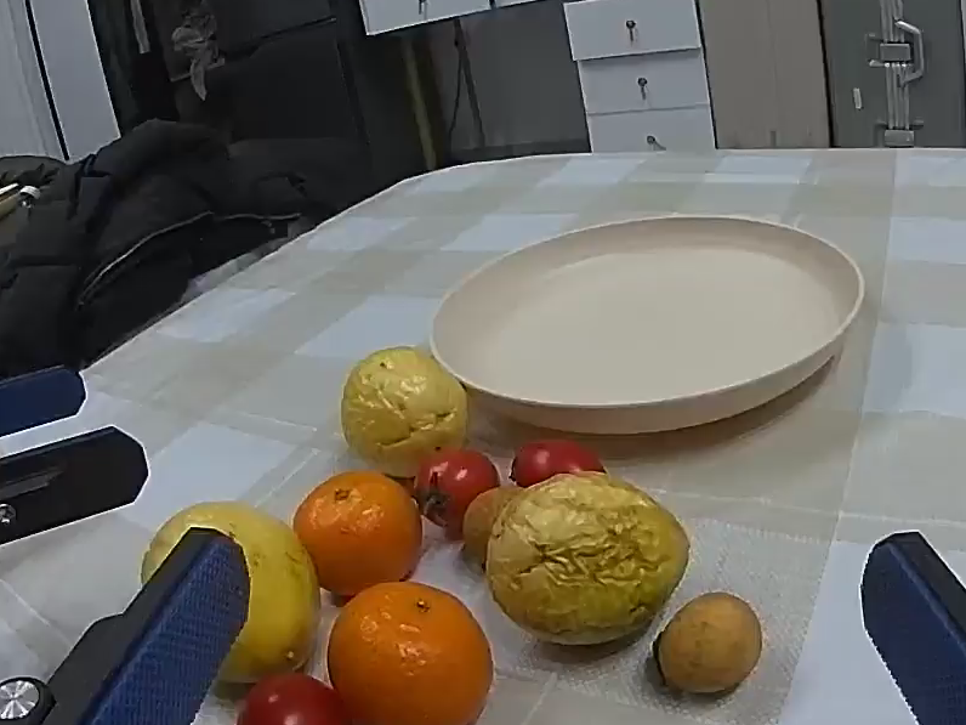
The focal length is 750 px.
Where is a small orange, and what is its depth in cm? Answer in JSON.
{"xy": [409, 660], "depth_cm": 16.1}
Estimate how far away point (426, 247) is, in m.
0.534
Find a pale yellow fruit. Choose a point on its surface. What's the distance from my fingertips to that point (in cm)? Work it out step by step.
Where the fingertips would meet: pixel (562, 540), depth ≈ 12.9 cm
Pale yellow fruit: pixel (402, 407), depth ≈ 26.0 cm
Forward = object depth - fingertip depth = 26.0 - 12.9 = 13.1 cm
Right of the fingertips ≈ -5.6 cm
Down from the fingertips ≈ -1.1 cm
Straight-line distance = sqrt(forward^2 + right^2 + down^2) = sqrt(13.1^2 + (-5.6)^2 + (-1.1)^2) = 14.3 cm
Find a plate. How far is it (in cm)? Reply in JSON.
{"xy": [638, 324], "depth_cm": 36.5}
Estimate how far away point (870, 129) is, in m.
1.898
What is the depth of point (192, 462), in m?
0.314
